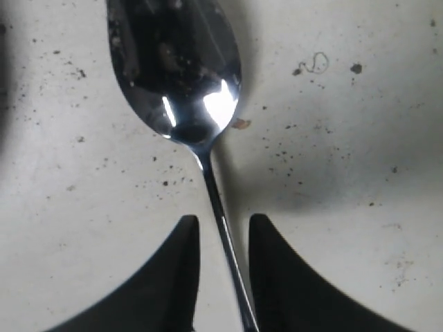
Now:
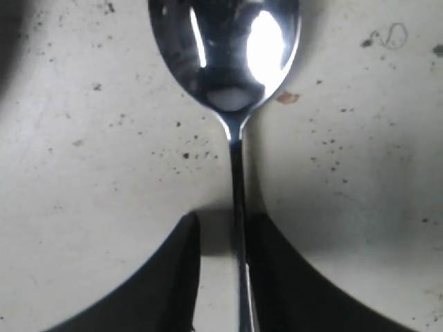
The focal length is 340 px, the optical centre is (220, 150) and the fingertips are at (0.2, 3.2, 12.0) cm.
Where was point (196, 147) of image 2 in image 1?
[173, 175]
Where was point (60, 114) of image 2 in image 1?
[52, 166]
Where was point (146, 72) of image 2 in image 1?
[120, 121]
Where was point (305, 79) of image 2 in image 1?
[253, 107]
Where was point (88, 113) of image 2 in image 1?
[76, 162]
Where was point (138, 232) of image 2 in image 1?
[135, 253]
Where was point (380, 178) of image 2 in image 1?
[328, 176]
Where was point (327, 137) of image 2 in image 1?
[279, 150]
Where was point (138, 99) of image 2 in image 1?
[116, 143]
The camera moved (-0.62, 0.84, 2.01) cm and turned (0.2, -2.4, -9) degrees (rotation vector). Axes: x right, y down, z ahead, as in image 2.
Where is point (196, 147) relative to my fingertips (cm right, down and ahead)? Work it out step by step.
Same point in image 1: (173, 175)
Lens distortion: small
Corrected for the turn = (173, 175) rotated by (-0.2, 2.4, 9) degrees = (184, 170)
Disparity in y = 170 - 147 = 23 px
Pixels from centre = 170 - 150 = 20 px
Depth = (focal length * move down - pixels from centre * move ahead) / disparity = (340 * 0.84 - 20 * 2.01) / 23 = (285.6 - 40.2) / 23 = 245.4 / 23 = 10.7 cm
Right of the camera = (x - centre x) * depth / focal length = (196 - 220) * 10.7 / 340 = -0.8 cm
Down from the camera = (y - centre y) * depth / focal length = (147 - 150) * 10.7 / 340 = -0.1 cm
Offset = (right, down, depth) - fingertips = (-0.8, -0.1, 10.7) - (0.2, 3.2, 12.0) = (-1.0, -3.3, -1.3) cm
Would closing now pinch that exact spot? no
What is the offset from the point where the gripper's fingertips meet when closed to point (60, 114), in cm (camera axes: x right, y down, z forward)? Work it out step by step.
Same point in image 1: (52, 166)
Lens distortion: small
Corrected for the turn = (52, 166) rotated by (-0.2, 2.4, 9) degrees = (69, 142)
Disparity in y = 142 - 114 = 28 px
Pixels from centre = 142 - 150 = -8 px
Depth = (focal length * move down - pixels from centre * move ahead) / disparity = (340 * 0.84 - (-8) * 2.01) / 28 = (285.6 - (-16.08)) / 28 = 301.68 / 28 = 10.8 cm
Right of the camera = (x - centre x) * depth / focal length = (60 - 220) * 10.8 / 340 = -5.1 cm
Down from the camera = (y - centre y) * depth / focal length = (114 - 150) * 10.8 / 340 = -1.1 cm
Offset = (right, down, depth) - fingertips = (-5.1, -1.1, 10.8) - (0.2, 3.2, 12.0) = (-5.3, -4.3, -1.2) cm
Would closing now pinch that exact spot? no
